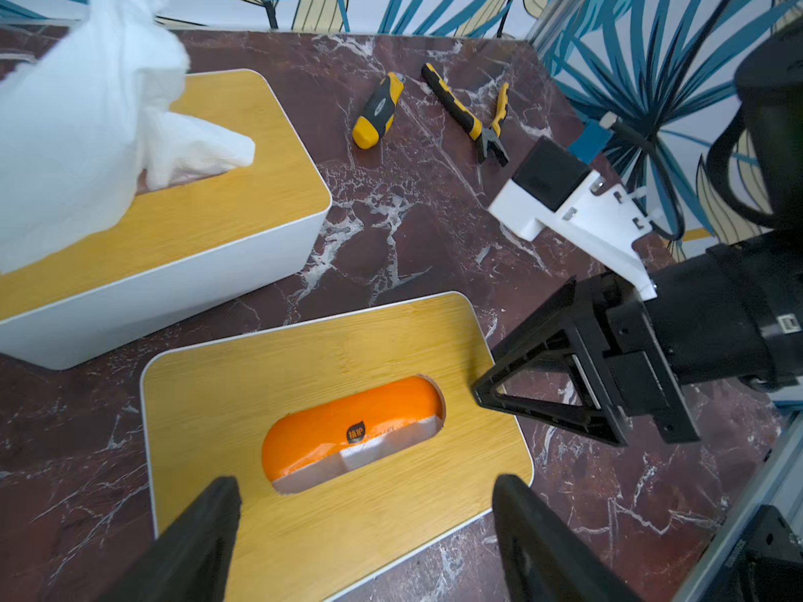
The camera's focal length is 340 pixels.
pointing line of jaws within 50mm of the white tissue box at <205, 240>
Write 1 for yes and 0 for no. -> 0
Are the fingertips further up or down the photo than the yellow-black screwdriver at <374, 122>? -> down
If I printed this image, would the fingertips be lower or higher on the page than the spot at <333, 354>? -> lower
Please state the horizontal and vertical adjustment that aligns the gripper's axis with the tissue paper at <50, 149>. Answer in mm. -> 121mm to the left; 76mm up
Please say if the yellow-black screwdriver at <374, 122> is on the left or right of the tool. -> right
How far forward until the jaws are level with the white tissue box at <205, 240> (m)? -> 0.134m
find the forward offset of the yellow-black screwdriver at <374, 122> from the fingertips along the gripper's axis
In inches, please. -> 14.7in
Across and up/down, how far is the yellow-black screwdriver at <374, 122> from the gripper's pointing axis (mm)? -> 11mm to the right; 79mm up
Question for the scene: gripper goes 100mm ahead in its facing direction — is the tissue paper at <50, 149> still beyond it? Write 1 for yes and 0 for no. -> 0
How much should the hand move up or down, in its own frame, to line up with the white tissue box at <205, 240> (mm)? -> 24mm up
